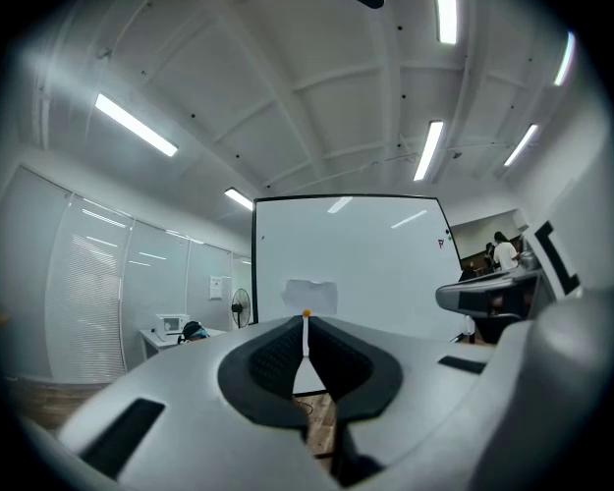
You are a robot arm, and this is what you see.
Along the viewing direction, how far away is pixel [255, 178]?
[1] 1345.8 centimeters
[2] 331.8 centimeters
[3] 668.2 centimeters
2
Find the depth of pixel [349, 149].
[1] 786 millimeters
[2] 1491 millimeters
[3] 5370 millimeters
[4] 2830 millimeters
4
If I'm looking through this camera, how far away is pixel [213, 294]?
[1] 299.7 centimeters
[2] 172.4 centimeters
1
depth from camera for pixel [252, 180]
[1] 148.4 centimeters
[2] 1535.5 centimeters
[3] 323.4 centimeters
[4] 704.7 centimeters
3
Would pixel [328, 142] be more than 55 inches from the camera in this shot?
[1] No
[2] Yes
2
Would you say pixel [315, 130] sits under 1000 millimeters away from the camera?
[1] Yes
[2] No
2
